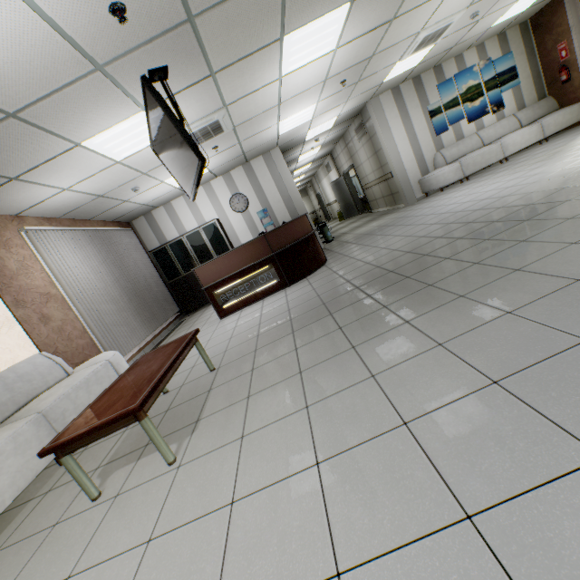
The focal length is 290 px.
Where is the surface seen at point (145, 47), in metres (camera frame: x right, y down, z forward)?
(-1.42, -2.38, 2.84)

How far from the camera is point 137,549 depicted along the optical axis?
5.05 ft

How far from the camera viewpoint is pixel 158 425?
2812 millimetres

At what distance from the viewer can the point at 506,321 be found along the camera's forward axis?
1876 mm

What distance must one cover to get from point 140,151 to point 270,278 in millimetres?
3148

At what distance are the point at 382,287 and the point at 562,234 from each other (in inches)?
65.7

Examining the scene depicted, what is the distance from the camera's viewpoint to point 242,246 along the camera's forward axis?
5.80 m

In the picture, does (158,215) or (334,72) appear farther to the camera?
(158,215)

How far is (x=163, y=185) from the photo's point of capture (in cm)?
702

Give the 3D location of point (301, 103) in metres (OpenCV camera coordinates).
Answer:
(0.24, -3.98, 6.20)

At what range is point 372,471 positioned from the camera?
1334 mm

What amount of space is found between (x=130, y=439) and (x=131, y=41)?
3769 mm

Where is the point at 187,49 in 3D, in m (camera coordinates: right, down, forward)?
(-1.11, -2.60, 3.13)

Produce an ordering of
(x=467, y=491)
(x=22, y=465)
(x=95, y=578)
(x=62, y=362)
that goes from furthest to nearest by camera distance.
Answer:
(x=62, y=362), (x=22, y=465), (x=95, y=578), (x=467, y=491)

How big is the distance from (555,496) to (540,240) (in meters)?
2.56

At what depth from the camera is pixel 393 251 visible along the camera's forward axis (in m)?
4.80

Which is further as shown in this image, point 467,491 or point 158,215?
point 158,215

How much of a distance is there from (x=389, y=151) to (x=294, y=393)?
344 inches

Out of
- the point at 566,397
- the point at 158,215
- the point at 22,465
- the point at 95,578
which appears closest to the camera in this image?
the point at 566,397

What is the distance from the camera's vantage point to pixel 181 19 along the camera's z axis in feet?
8.96

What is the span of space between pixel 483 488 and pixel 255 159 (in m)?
9.04

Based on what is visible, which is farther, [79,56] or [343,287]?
[343,287]

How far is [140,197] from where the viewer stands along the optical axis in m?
7.05
